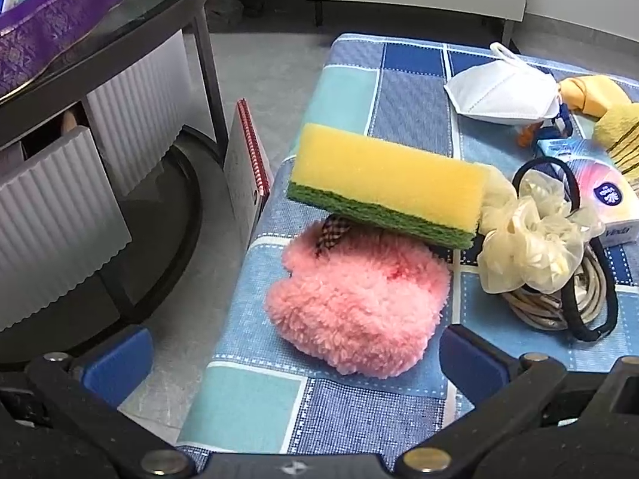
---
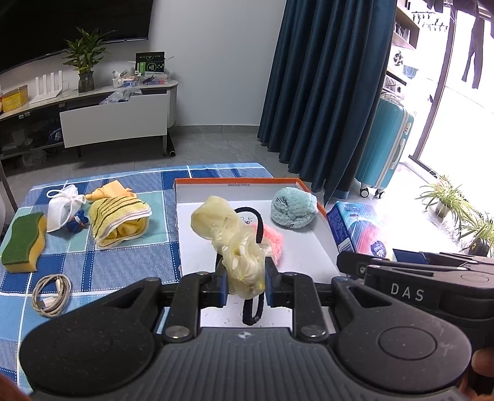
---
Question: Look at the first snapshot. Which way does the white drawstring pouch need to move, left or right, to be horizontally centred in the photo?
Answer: Left.

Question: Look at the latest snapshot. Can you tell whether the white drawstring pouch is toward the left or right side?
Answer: Left.

